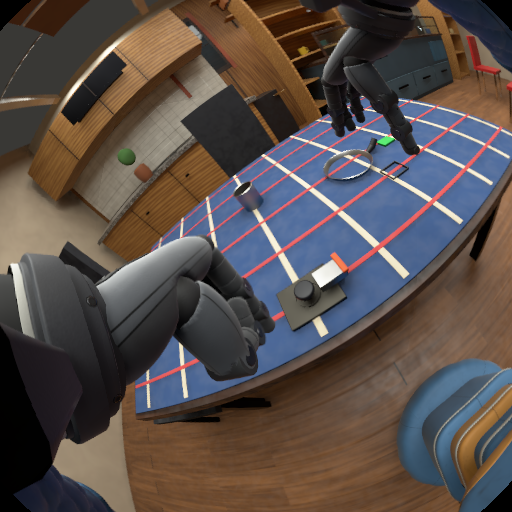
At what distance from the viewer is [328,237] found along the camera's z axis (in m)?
0.47

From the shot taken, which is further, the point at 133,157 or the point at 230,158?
the point at 133,157

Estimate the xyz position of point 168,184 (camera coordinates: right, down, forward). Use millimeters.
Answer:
(-1182, -966, 2489)

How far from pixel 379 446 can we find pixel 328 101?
3.975ft

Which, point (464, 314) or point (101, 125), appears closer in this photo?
point (464, 314)

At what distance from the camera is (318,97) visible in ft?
6.66

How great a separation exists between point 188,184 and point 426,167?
268.8cm

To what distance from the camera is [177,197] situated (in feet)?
8.67

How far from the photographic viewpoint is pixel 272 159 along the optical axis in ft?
2.98

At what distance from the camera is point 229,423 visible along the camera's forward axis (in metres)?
0.98

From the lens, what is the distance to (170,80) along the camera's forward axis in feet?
6.64

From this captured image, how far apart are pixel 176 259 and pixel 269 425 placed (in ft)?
4.04

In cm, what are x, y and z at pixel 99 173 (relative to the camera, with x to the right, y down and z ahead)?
(-259.7, -136.9, 252.2)

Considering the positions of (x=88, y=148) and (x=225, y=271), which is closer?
(x=225, y=271)

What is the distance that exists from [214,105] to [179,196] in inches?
67.96

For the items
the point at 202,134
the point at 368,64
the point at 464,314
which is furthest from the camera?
the point at 202,134

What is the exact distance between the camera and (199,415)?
0.64 m

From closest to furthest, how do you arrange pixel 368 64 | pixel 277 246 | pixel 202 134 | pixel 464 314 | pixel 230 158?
pixel 368 64, pixel 277 246, pixel 464 314, pixel 202 134, pixel 230 158

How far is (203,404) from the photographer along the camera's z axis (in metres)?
0.39

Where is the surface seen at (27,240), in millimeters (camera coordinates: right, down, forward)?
(-2964, -201, 1457)

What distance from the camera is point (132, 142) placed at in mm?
2440

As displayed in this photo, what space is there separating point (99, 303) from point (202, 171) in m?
2.80

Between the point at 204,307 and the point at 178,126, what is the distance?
3.35 meters
